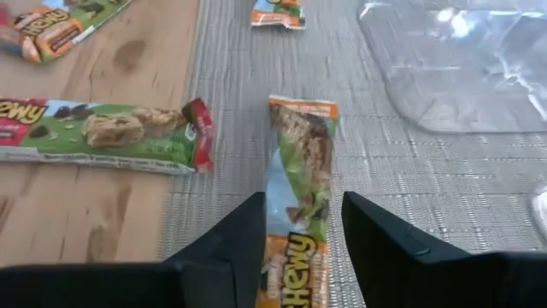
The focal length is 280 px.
Input: Relative to where the hand is now, is the red-and-green bar at <102, 133> left or right?
a. left
b. right
Output: a
Input: By how much should the gripper move forward to bring its tips level with the red-and-green bar at <102, 133>?
a. 3.2 cm
b. 11.6 cm
c. 1.7 cm
d. 6.1 cm
Output: a
